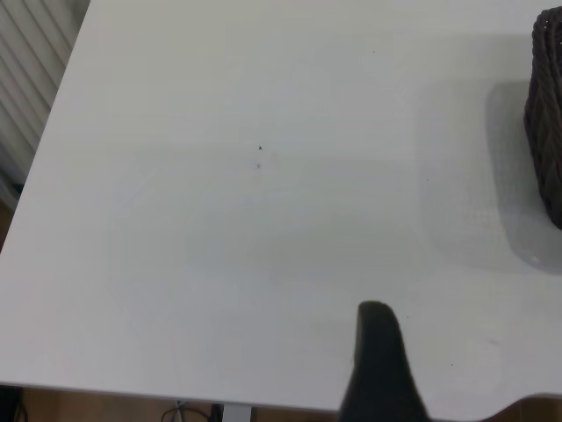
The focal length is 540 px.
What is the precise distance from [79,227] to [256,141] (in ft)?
0.583

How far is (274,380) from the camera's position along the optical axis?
40.9cm

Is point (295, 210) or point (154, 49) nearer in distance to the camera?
point (295, 210)

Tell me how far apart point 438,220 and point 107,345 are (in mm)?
293

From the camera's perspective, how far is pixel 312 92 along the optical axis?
540mm

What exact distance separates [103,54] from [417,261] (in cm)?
38.8

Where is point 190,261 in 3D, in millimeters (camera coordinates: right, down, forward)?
(-82, 38, 457)

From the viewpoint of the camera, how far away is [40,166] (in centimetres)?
51.0

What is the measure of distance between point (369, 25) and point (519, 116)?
182 mm

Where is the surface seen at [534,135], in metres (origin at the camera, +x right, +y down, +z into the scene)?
(0.219, -0.072, 0.481)

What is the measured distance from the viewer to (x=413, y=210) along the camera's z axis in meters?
0.474

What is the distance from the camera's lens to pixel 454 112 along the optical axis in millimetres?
522

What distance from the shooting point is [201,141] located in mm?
516

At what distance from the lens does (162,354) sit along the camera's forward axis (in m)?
0.422

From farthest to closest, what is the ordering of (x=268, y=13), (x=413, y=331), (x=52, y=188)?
(x=268, y=13)
(x=52, y=188)
(x=413, y=331)

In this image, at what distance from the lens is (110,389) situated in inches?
16.21

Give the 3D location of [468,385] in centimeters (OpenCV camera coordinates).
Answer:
(13.5, 12.5, 40.4)

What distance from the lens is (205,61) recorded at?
56.3 centimetres

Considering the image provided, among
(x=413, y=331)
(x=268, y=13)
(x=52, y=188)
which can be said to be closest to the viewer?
(x=413, y=331)

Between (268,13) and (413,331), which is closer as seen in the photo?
(413,331)

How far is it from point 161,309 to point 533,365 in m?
0.292

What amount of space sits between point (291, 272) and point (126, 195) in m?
0.168
